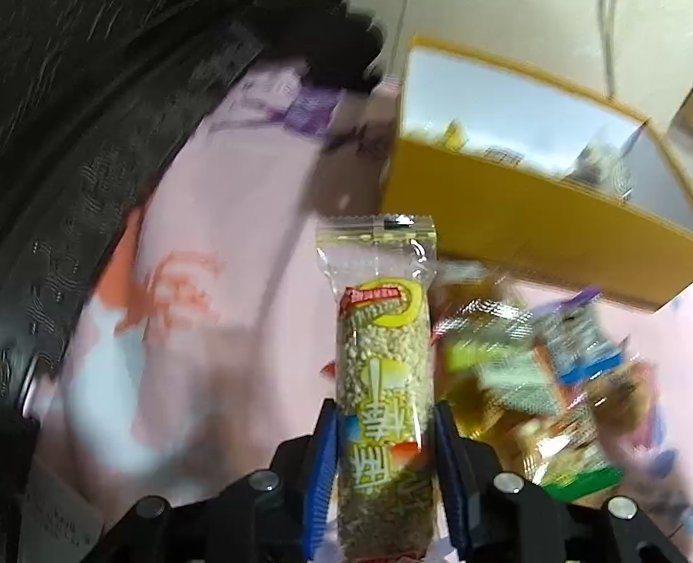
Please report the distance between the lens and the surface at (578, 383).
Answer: About 255 mm from the camera.
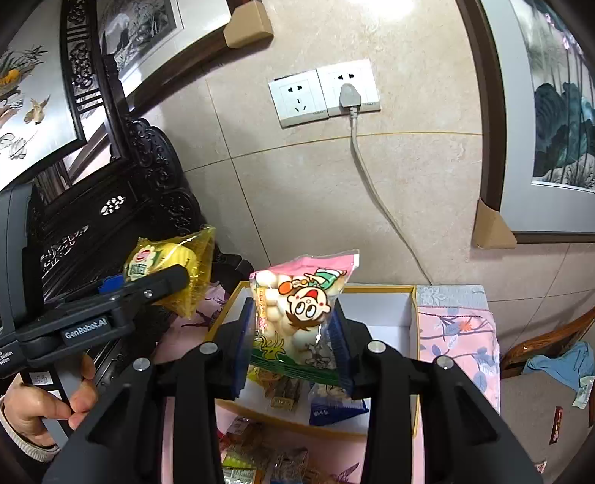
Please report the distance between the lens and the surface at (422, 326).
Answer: About 388 mm from the camera.
